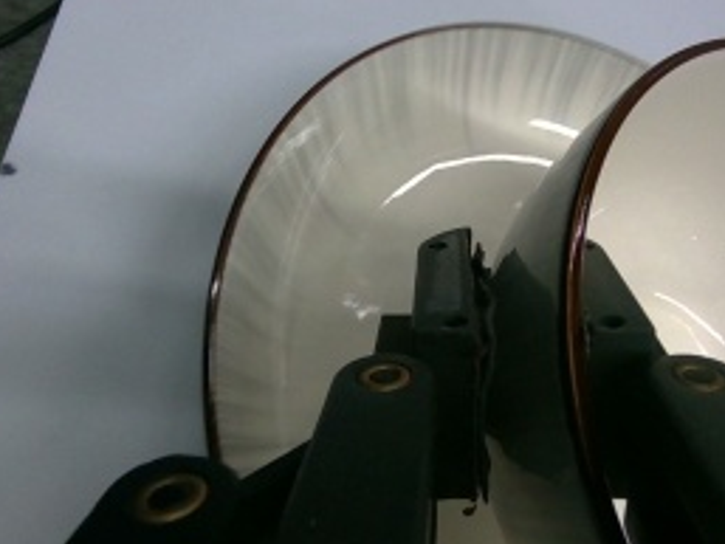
Input: Tell me how far into the scene the surface at column 469, row 393 sits, measured from the camera. Report lengths in m.
Output: About 0.079 m
Input: What is the distance between the plate at column 334, row 193 and the surface at column 399, row 339, measured point to point? Report lengths in m.
Output: About 0.057 m
Input: Which is further off, the plate at column 334, row 193 or the surface at column 627, row 359?
Output: The plate at column 334, row 193
